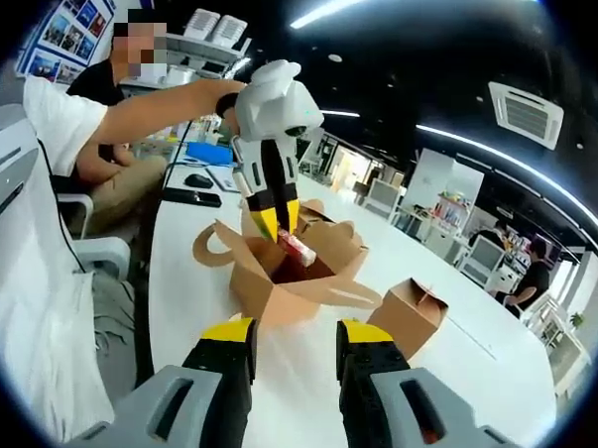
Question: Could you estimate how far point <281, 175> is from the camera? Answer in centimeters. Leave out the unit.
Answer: 24.6

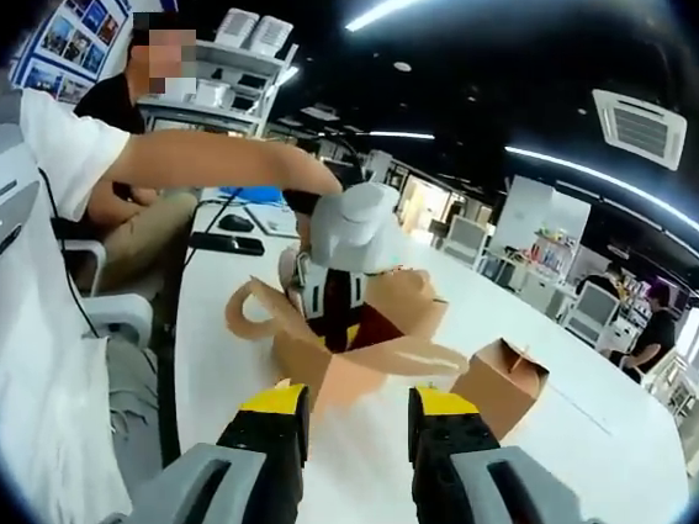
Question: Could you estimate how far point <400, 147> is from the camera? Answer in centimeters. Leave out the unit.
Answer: 521.9

